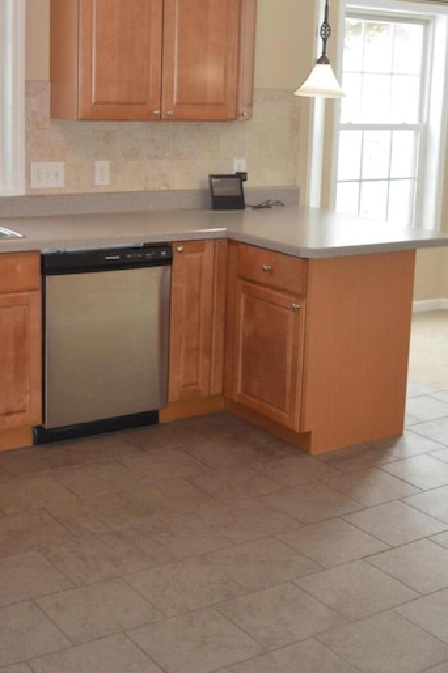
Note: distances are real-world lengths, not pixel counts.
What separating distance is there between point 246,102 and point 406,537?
7.86 ft

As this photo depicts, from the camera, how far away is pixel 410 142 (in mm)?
6895

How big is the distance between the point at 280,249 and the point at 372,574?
4.74 feet

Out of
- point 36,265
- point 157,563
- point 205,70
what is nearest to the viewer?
point 157,563

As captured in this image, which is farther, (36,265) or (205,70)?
(205,70)

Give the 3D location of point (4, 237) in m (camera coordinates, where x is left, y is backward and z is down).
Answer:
(0.89, -4.02, -0.40)

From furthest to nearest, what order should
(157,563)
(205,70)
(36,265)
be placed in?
(205,70)
(36,265)
(157,563)

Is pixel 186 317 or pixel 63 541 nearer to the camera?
pixel 63 541

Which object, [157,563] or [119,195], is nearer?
[157,563]

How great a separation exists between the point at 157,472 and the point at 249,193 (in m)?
1.86

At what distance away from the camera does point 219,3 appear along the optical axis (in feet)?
15.2

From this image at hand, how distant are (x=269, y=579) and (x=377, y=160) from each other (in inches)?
164

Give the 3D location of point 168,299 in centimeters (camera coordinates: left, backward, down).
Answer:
(24, -432, -16)

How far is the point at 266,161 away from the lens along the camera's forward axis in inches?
210

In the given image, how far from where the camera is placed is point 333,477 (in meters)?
4.01

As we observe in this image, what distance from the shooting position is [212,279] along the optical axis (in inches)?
175

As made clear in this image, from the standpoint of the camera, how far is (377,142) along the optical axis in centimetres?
670

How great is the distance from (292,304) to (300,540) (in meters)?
1.06

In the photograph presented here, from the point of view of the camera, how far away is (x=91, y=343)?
4166 millimetres

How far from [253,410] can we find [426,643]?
1875 millimetres

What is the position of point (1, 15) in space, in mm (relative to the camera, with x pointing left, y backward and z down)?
(999, -4438, -1447)

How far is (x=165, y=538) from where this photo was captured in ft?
11.2

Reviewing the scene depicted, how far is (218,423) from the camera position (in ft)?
15.1
